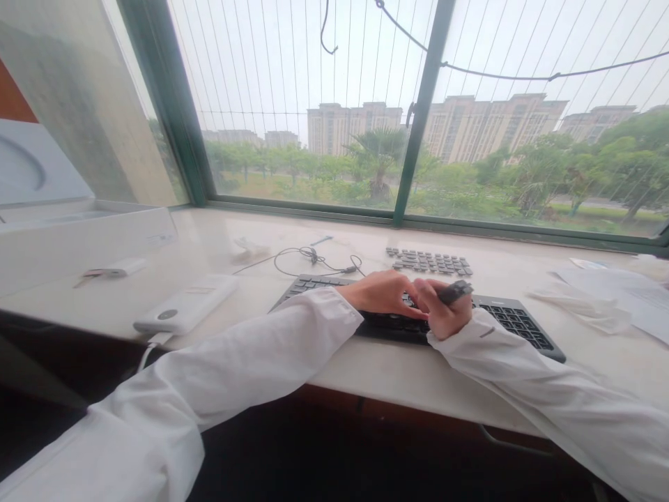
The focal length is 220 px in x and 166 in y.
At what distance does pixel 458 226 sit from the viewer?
32.21 inches

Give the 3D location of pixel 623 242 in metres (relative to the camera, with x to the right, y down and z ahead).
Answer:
(1.048, -0.040, 0.657)

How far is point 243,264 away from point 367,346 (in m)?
0.369

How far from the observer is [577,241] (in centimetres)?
69.9

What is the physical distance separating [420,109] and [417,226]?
0.486m

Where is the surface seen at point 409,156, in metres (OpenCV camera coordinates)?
(0.252, -0.414, 0.688)

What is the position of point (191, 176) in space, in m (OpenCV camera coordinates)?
(-0.632, -0.441, 1.049)

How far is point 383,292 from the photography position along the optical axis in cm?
30.2

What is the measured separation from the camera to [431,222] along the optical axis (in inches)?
32.47

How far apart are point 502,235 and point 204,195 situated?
4.417 feet

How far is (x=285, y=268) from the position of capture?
531 millimetres

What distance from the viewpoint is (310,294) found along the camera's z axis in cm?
30.1

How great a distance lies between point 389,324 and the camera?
12.51 inches

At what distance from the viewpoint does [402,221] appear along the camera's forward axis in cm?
83.1

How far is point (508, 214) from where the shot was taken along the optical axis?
488.5cm

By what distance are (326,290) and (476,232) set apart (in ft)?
2.556

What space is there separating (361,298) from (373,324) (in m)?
0.065
